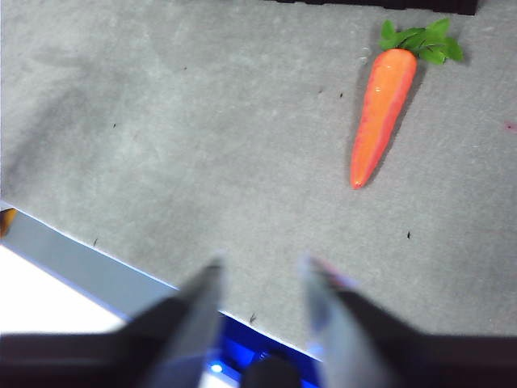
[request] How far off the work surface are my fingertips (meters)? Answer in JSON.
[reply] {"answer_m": 0.216}
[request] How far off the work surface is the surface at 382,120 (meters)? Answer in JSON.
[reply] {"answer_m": 0.025}
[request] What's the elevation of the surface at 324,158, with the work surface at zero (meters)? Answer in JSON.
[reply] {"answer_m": 0.000}
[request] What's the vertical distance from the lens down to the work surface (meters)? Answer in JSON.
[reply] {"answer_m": 0.344}
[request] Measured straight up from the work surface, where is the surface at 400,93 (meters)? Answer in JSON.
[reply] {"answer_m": 0.025}
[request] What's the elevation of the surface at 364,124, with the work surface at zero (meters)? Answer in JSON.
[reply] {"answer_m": 0.022}
